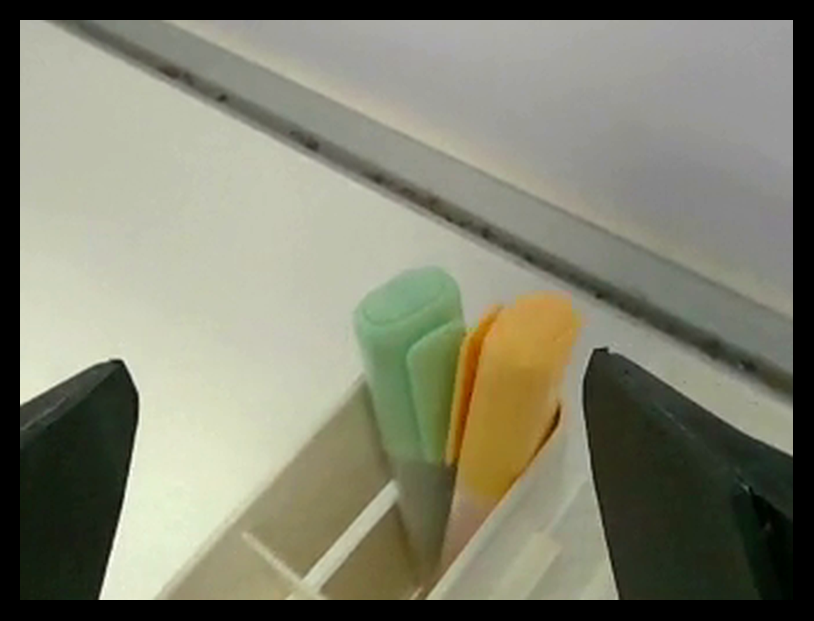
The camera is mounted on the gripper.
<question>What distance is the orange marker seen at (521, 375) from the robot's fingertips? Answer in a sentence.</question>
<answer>From the fingertips, the distance to the orange marker seen at (521, 375) comes to 0.037 metres.</answer>
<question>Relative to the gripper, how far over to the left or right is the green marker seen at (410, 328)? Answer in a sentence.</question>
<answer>Centering the tool tip on the green marker seen at (410, 328) calls for a sideways translation of 0.009 metres to the right.</answer>
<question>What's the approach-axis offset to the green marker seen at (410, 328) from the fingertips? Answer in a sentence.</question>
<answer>Ignoring sideways offset, the green marker seen at (410, 328) is ahead of the fingertips along the tool axis by 0.024 metres.</answer>
